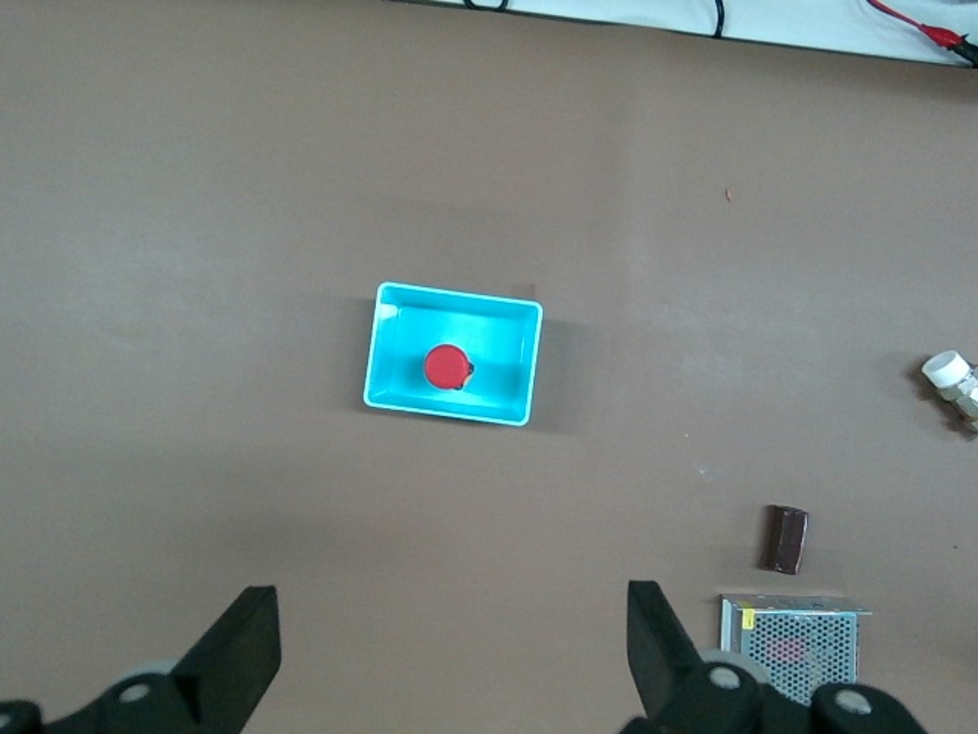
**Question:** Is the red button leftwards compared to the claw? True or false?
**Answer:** true

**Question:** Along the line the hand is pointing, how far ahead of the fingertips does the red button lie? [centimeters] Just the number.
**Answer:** 35.0

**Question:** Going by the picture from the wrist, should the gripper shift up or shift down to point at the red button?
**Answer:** up

